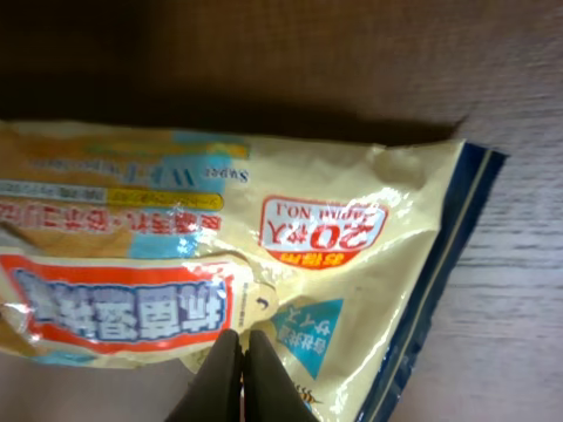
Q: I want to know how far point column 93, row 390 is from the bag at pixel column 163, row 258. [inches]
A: roughly 8 inches
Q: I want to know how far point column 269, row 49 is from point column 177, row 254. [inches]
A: roughly 3 inches
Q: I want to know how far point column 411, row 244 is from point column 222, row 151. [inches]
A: roughly 3 inches
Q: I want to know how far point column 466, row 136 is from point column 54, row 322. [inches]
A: roughly 6 inches
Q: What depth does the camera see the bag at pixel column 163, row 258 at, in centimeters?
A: roughly 12 centimeters
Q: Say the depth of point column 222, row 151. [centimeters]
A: roughly 11 centimeters
